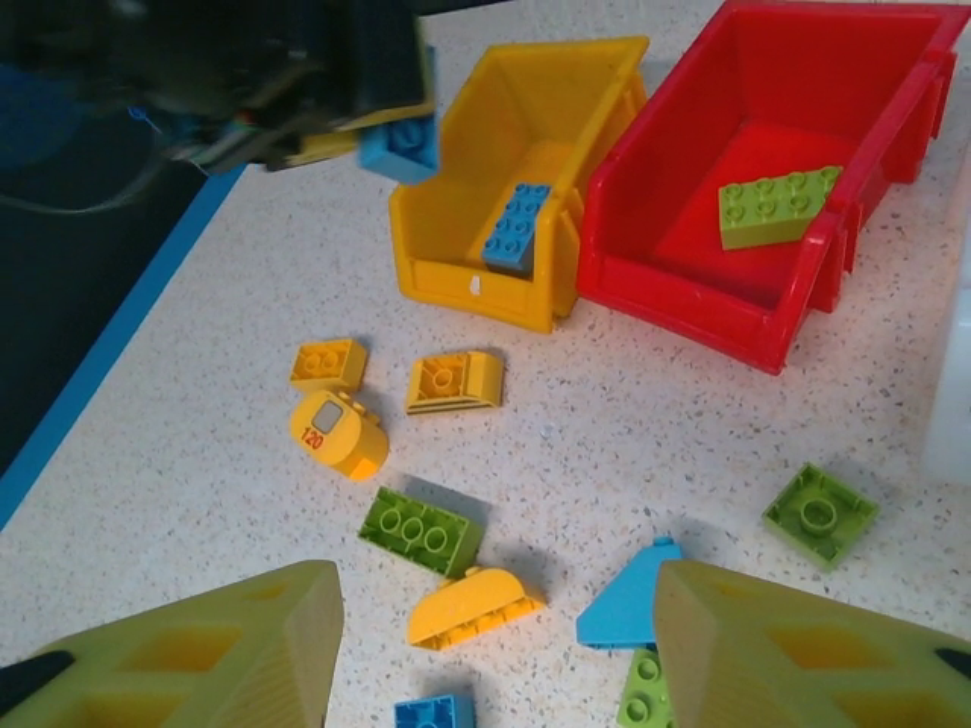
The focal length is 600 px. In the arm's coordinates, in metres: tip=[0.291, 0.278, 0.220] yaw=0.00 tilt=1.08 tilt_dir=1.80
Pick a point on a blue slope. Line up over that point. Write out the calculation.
Blue slope: pixel (630, 595)
Where the gripper would land: (691, 691)
Gap right in the image ~ -0.015 m
Gap up in the image ~ 0.035 m
Image right, in the arm's axes = (cos(yaw), sin(yaw)) = (cos(0.00), sin(0.00)) = (1.000, 0.000)
Image up, in the arm's axes = (-sin(yaw), cos(yaw)) = (0.000, 1.000)
Move = gap right * image right + gap up * image up = -0.015 * (1.000, 0.000) + 0.035 * (0.000, 1.000) = (-0.015, 0.035) m
Target = tip + move = (0.291, 0.278) + (-0.015, 0.035) = (0.276, 0.313) m
Length of the move = sqrt((-0.015)**2 + 0.035**2) = 0.038 m
Lined up already (within 0.02 m)? 0.038 >= 0.02, so no
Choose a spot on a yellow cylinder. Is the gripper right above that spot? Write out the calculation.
Yellow cylinder: pixel (339, 434)
Where the gripper would land: (691, 691)
Gap right in the image ~ -0.177 m
Gap up in the image ~ 0.143 m
Image right, in the arm's axes = (cos(yaw), sin(yaw)) = (cos(0.00), sin(0.00)) = (1.000, 0.000)
Image up, in the arm's axes = (-sin(yaw), cos(yaw)) = (0.000, 1.000)
Move = gap right * image right + gap up * image up = -0.177 * (1.000, 0.000) + 0.143 * (0.000, 1.000) = (-0.177, 0.143) m
Target = tip + move = (0.291, 0.278) + (-0.177, 0.143) = (0.114, 0.421) m
Length of the move = sqrt((-0.177)**2 + 0.143**2) = 0.228 m
Lined up (within 0.02 m)? 0.228 >= 0.02, so no
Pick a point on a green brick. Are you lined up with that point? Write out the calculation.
Green brick: pixel (421, 530)
Where the gripper would land: (691, 691)
Gap right in the image ~ -0.123 m
Gap up in the image ~ 0.080 m
Image right, in the arm's axes = (cos(yaw), sin(yaw)) = (cos(0.00), sin(0.00)) = (1.000, 0.000)
Image up, in the arm's axes = (-sin(yaw), cos(yaw)) = (0.000, 1.000)
Move = gap right * image right + gap up * image up = -0.123 * (1.000, 0.000) + 0.080 * (0.000, 1.000) = (-0.123, 0.080) m
Target = tip + move = (0.291, 0.278) + (-0.123, 0.080) = (0.168, 0.358) m
Length of the move = sqrt((-0.123)**2 + 0.080**2) = 0.147 m
Lined up (within 0.02 m)? 0.147 >= 0.02, so no
